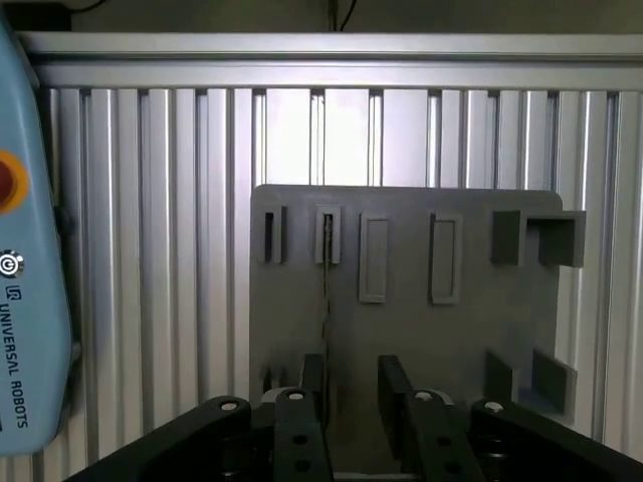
Prompt: Tell me the distance from the camera to the point at <277, 161>. Report lengths in mm.
Response: 270 millimetres

Prompt: Are the camera and the point at <373, 390> less than 100 millimetres apart? Yes or no?
Response: No

Prompt: Looking at this photo, what's the depth of the point at <455, 421>? Report lengths in mm.
Response: 94 millimetres

Prompt: From the camera's viewpoint, is the point at <29, 65> closer in than the point at <401, 397>? Yes or no?
Response: No

